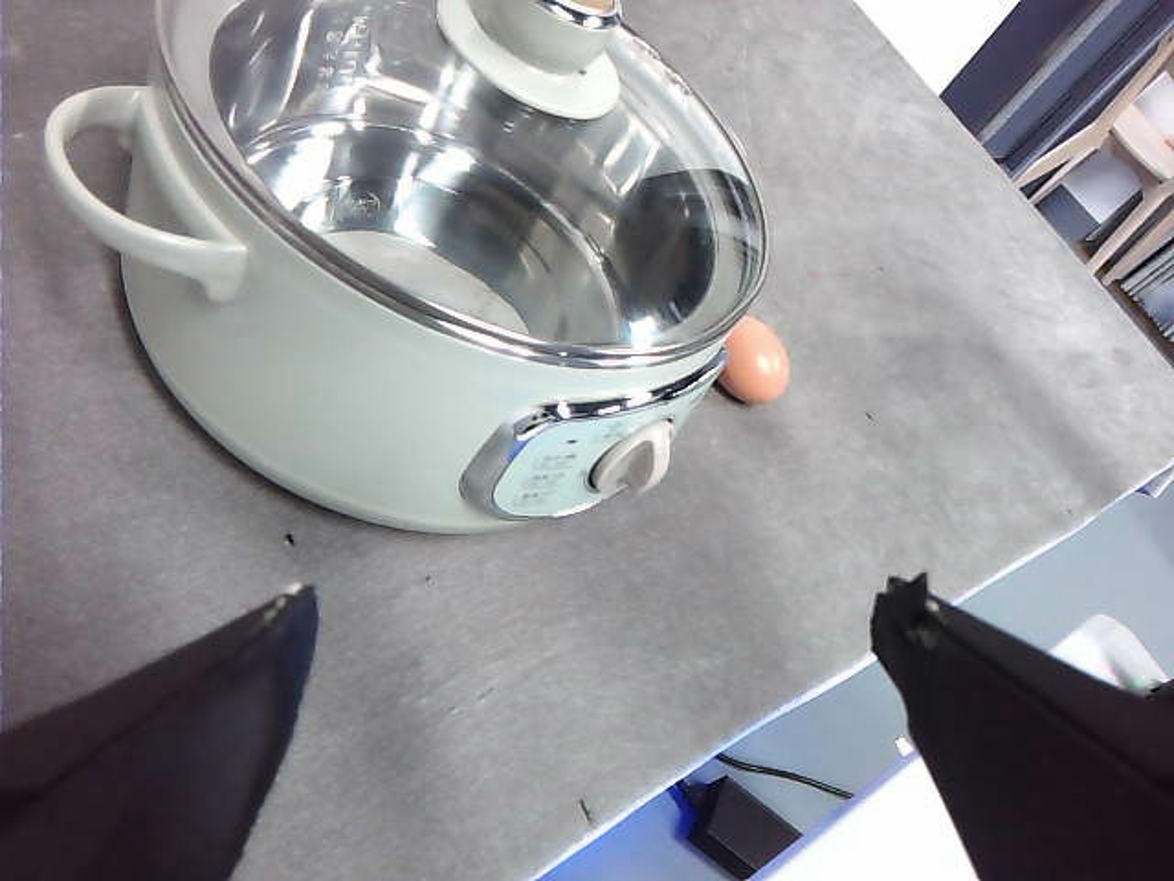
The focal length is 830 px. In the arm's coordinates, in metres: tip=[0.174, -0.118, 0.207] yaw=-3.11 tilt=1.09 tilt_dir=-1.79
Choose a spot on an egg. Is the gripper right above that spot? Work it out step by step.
Egg: at (753, 360)
Spot straight below the gripper: (335, 877)
Offset right in the picture ≈ 0.186 m
Offset up in the picture ≈ 0.290 m
Picture right, in the arm's axes = (cos(yaw), sin(yaw)) = (cos(-3.11), sin(-3.11)) = (-1.000, -0.032)
Picture up, in the arm's axes = (-sin(yaw), cos(yaw)) = (0.032, -1.000)
Move = offset right × picture right + offset up × picture up = 0.186 × (-1.000, -0.032) + 0.290 × (0.032, -1.000) = (-0.177, -0.296) m
Goal = tip + move = (0.174, -0.118) + (-0.177, -0.296) = (-0.003, -0.414) m
Length of the move = √((-0.177)² + (-0.296)²) = 0.345 m
Lined up (within 0.02 m)? 0.345 ≥ 0.02, so no
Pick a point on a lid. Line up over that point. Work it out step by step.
Lid: at (479, 166)
Spot straight below the gripper: (335, 877)
Offset right in the picture ≈ -0.005 m (measured parallel to the ground, though from here the point appears right of the landing spot)
Offset up in the picture ≈ 0.295 m
Picture right, in the arm's axes = (cos(yaw), sin(yaw)) = (cos(-3.11), sin(-3.11)) = (-1.000, -0.032)
Picture up, in the arm's axes = (-sin(yaw), cos(yaw)) = (0.032, -1.000)
Move = offset right × picture right + offset up × picture up = -0.005 × (-1.000, -0.032) + 0.295 × (0.032, -1.000) = (0.014, -0.295) m
Goal = tip + move = (0.174, -0.118) + (0.014, -0.295) = (0.188, -0.413) m
Length of the move = √(0.014² + (-0.295)²) = 0.295 m
Lined up before the move (within 0.02 m)? 0.295 ≥ 0.02, so no
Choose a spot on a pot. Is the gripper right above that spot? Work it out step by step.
Pot: at (369, 368)
Spot straight below the gripper: (335, 877)
Offset right in the picture ≈ -0.036 m (measured parallel to the ground, though from here the point appears right of the landing spot)
Offset up in the picture ≈ 0.121 m
Picture right, in the arm's axes = (cos(yaw), sin(yaw)) = (cos(-3.11), sin(-3.11)) = (-1.000, -0.032)
Picture up, in the arm's axes = (-sin(yaw), cos(yaw)) = (0.032, -1.000)
Move = offset right × picture right + offset up × picture up = -0.036 × (-1.000, -0.032) + 0.121 × (0.032, -1.000) = (0.040, -0.120) m
Goal = tip + move = (0.174, -0.118) + (0.040, -0.120) = (0.214, -0.238) m
Length of the move = √(0.040² + (-0.120)²) = 0.126 m
Lined up (within 0.02 m)? 0.126 ≥ 0.02, so no
